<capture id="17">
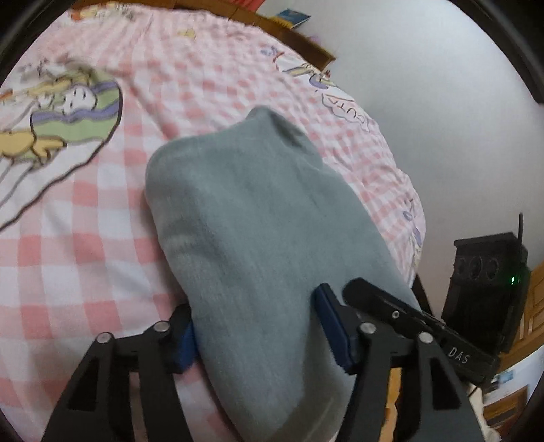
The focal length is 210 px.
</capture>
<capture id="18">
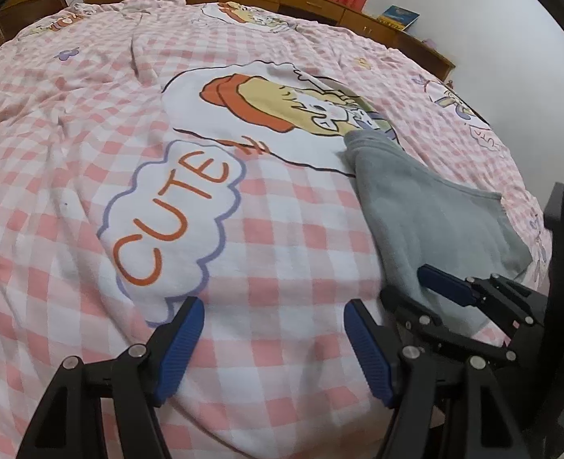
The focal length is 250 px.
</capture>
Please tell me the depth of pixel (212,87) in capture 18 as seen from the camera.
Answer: 0.261 m, roughly.
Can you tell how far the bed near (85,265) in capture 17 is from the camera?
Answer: That's 0.071 m.
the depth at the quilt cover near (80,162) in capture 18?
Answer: Somewhere near 0.129 m.
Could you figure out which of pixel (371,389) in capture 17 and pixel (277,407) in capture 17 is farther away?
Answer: That would be pixel (277,407) in capture 17.
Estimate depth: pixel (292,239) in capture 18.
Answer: 0.147 m, roughly.
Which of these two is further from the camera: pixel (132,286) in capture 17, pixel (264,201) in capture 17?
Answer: Probably pixel (264,201) in capture 17.
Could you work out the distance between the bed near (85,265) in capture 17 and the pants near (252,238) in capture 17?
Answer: Close to 0.086 m.
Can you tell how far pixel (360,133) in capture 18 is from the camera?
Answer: Roughly 0.203 m from the viewpoint.
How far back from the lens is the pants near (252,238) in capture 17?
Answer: The pants near (252,238) in capture 17 sits about 0.103 m away.
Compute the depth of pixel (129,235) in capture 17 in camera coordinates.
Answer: It's 0.098 m away.
